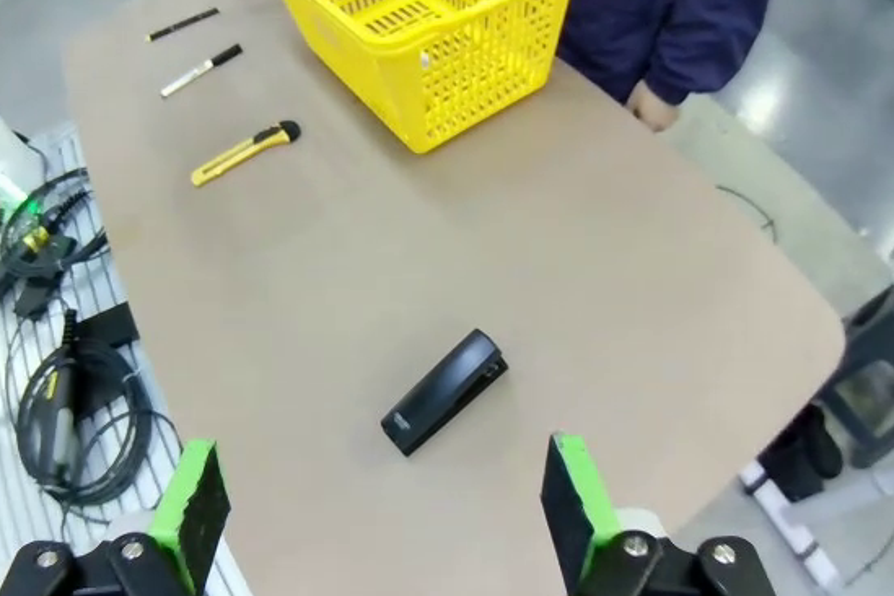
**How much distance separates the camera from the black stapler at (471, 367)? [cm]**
45.9 centimeters

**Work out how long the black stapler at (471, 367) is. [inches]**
4.4 inches

